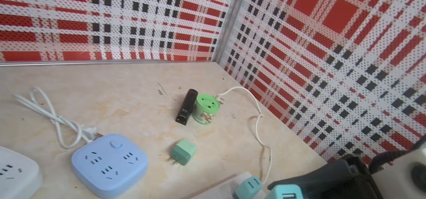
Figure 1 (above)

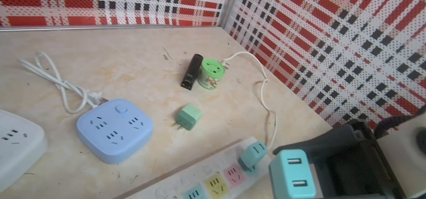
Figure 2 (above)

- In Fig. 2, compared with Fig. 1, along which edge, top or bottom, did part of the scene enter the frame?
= bottom
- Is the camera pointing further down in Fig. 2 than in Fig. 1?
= yes
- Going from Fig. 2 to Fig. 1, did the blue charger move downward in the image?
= yes
